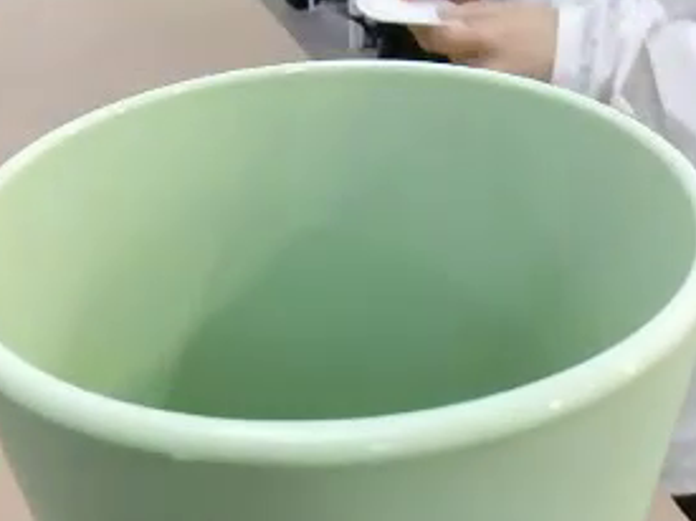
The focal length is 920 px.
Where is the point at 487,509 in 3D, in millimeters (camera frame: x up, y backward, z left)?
(-18, -65, -10)

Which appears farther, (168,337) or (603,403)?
(168,337)

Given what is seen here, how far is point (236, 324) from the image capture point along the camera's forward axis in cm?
12.7

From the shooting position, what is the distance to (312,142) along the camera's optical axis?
0.393 feet

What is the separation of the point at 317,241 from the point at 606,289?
0.133 feet

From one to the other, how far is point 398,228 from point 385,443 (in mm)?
65

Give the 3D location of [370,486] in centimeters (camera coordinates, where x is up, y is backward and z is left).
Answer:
(-1.5, -6.1, -0.2)

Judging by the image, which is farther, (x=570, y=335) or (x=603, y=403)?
(x=570, y=335)

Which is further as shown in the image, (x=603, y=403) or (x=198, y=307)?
(x=198, y=307)

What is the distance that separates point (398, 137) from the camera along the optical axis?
0.119 metres

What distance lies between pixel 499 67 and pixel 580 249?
44.8 cm

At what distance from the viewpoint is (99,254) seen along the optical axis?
0.356 ft

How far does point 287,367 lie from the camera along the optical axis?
0.432 feet

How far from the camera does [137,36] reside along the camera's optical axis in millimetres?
834

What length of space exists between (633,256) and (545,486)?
0.130 feet

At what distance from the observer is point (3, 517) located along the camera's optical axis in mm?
347

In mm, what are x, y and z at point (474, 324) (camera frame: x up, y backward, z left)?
(-9, -123, -17)

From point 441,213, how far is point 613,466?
2.17 inches

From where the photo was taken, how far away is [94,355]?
0.363 ft

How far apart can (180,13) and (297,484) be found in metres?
0.883

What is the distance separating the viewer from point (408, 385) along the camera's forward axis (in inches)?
5.18
